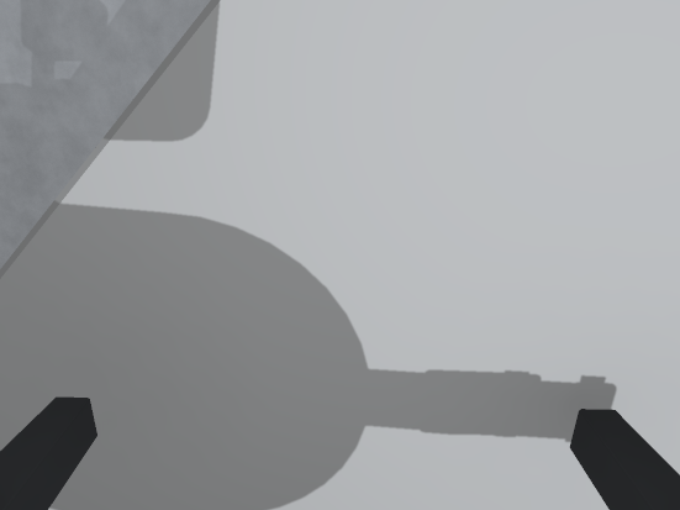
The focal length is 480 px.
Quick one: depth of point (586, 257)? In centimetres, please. 9.9 cm, roughly.
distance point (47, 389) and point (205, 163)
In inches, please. The distance is about 3.1 in.
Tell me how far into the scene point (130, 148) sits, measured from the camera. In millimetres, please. About 98 mm from the camera.
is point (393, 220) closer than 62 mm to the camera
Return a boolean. false
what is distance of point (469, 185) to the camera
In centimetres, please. 9.6 cm, roughly.
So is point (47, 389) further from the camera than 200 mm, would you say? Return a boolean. false
